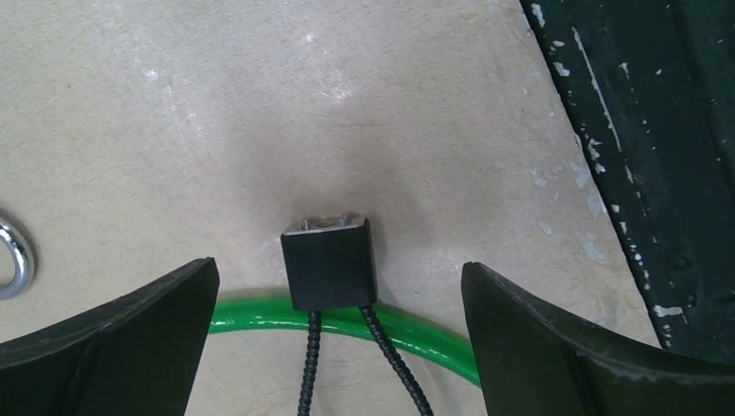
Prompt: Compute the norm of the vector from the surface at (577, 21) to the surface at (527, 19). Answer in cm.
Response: Roughly 1.6 cm in a straight line.

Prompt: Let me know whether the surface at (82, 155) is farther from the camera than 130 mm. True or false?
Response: true

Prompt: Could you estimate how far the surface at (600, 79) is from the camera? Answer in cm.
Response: It's 15.4 cm away.

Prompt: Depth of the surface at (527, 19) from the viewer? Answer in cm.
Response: About 15.2 cm from the camera.

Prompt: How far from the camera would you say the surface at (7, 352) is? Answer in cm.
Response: The depth is 7.2 cm.

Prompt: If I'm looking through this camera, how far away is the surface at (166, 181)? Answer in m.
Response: Its depth is about 0.176 m.

